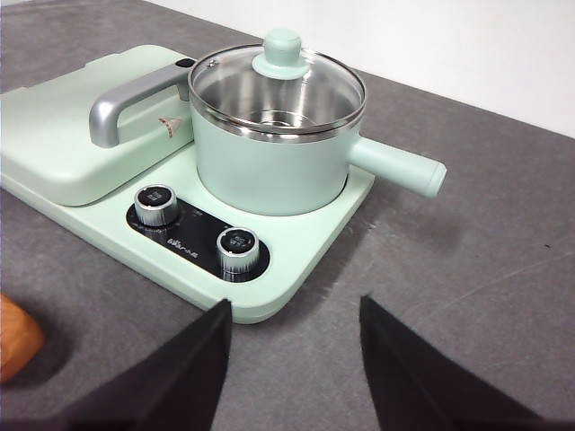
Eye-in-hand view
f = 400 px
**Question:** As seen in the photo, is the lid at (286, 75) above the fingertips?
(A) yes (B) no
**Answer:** (A)

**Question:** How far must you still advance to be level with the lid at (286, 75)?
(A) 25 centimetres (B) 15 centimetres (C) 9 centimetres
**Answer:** (A)

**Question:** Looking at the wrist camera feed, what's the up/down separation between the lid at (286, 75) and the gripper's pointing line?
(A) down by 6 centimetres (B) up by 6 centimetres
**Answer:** (B)

